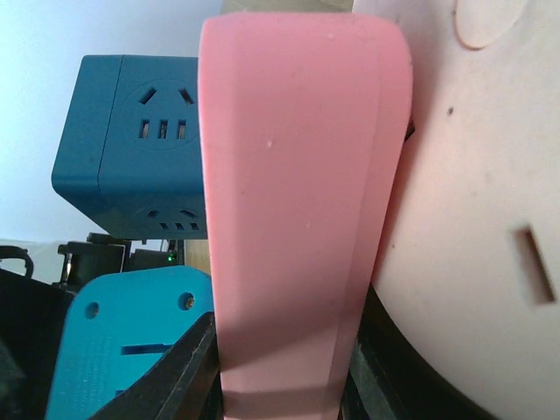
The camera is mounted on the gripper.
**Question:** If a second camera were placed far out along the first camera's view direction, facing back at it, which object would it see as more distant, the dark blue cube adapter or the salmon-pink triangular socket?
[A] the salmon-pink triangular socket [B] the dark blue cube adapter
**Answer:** [A] the salmon-pink triangular socket

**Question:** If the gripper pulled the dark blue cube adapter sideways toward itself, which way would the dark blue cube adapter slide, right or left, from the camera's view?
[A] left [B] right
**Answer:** [B] right

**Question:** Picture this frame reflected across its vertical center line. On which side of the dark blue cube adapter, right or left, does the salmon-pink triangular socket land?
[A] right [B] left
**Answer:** [B] left

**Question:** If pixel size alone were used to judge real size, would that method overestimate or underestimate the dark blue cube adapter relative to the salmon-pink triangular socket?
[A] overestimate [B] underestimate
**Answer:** [B] underestimate

